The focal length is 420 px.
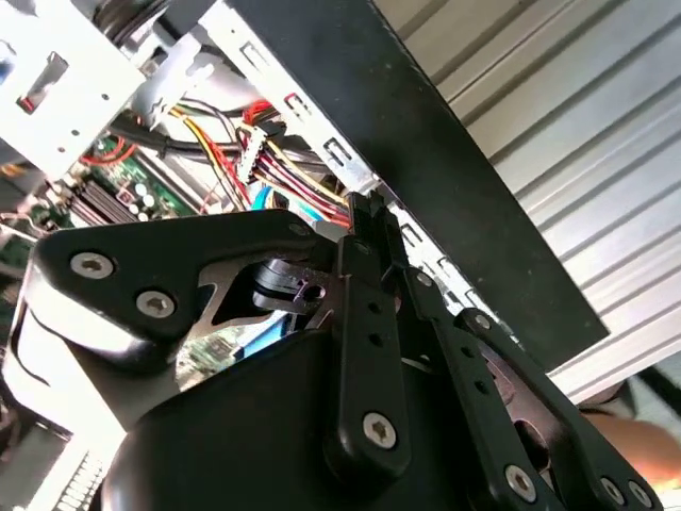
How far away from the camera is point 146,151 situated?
31.6 cm

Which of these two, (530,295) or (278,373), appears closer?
(278,373)

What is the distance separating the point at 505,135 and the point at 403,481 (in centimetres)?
31.5

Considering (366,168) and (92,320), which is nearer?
(92,320)

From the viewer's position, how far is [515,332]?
19.5cm

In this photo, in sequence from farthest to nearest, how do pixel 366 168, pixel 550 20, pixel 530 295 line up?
1. pixel 550 20
2. pixel 530 295
3. pixel 366 168

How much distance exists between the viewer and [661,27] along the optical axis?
0.293 metres

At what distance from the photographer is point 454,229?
0.171 m

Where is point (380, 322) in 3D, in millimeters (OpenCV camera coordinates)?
(9, 15, 90)

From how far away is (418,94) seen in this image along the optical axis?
0.483 feet

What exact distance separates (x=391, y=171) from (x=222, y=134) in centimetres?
19.5

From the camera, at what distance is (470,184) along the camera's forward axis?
0.163 m

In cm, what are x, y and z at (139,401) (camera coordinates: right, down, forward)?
(-3.2, 2.4, 6.7)

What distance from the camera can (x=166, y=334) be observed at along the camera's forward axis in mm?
68

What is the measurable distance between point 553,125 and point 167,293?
0.335 m

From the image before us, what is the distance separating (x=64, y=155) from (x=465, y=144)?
15.7cm

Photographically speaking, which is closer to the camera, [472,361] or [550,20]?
[472,361]

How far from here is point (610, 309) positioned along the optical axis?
0.405 metres

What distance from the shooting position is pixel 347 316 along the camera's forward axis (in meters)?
0.086

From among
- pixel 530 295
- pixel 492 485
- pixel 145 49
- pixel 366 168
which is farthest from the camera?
pixel 145 49

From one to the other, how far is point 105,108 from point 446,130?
5.05 inches

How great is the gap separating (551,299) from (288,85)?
0.144 meters

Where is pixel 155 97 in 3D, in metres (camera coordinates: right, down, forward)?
(-0.111, -0.095, 0.254)
